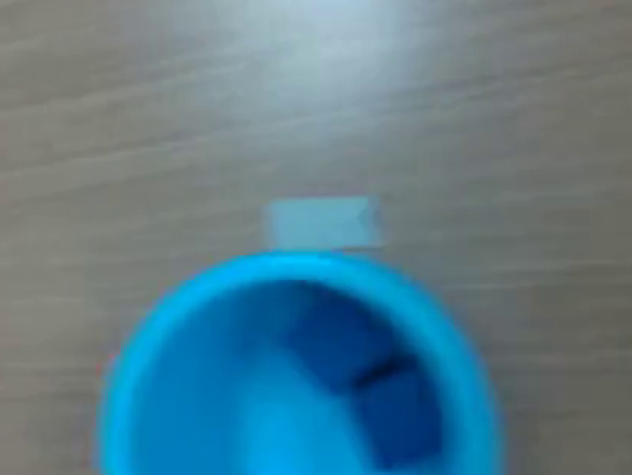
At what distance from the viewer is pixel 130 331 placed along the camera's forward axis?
32.1 cm

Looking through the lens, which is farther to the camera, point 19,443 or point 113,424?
point 19,443

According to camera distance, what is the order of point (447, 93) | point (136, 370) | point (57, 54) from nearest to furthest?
point (136, 370), point (447, 93), point (57, 54)

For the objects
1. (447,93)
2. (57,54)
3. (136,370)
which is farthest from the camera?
(57,54)

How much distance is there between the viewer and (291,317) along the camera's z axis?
0.30m

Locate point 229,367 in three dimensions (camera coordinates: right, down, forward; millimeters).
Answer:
(-27, 41, 296)

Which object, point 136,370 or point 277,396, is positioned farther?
point 277,396

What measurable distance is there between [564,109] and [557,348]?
0.07 metres

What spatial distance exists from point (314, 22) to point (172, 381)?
0.12 m

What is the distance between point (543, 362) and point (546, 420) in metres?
0.02

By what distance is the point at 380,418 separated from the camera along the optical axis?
274mm

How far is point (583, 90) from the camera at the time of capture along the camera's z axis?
0.28 meters

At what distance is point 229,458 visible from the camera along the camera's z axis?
0.30 meters

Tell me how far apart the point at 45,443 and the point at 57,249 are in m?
0.07

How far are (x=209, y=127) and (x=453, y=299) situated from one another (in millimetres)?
96

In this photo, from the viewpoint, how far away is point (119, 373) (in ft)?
0.80

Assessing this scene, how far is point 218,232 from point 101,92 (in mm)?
62

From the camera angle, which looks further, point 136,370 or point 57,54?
point 57,54

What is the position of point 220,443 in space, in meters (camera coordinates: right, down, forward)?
(-0.030, 0.064, 0.295)

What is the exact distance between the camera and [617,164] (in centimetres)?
28.5

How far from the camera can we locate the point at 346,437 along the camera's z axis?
30.2 centimetres

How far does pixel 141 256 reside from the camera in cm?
31.7

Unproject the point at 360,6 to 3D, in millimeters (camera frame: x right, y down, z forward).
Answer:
(14, -71, 293)
